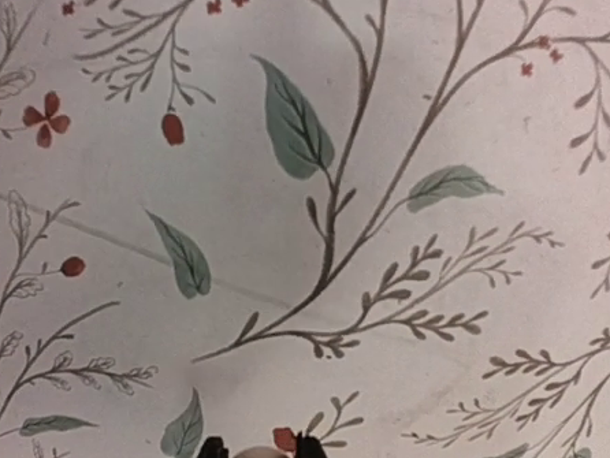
[request] Given 10 inches, is pixel (11,286) nearer the camera than that?
[reply] Yes
[request] Pixel (435,136) is how far from the camera?
[reply] 4.5 inches
[request] How far into the scene is pixel (488,183), counting from the camera?
[reply] 4.7 inches
[request] Report the point-to-point distance between pixel (274,101) and pixel (488,183).
[reply] 2.4 inches
